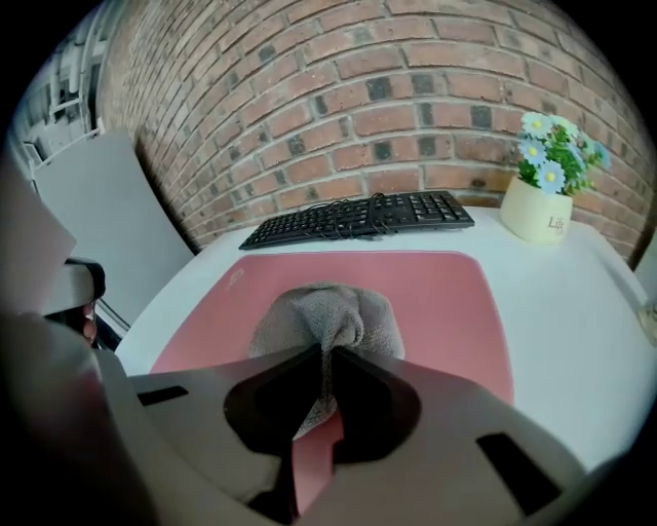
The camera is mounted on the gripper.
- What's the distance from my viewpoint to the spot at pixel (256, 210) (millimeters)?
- Close to 442 millimeters.
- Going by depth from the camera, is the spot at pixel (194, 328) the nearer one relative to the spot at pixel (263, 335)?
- no
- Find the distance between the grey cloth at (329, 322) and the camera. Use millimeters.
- Approximately 107 millimeters.
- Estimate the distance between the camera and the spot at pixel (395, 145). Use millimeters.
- 232 millimeters or so.
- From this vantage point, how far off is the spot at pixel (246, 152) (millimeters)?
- Around 318 millimeters.
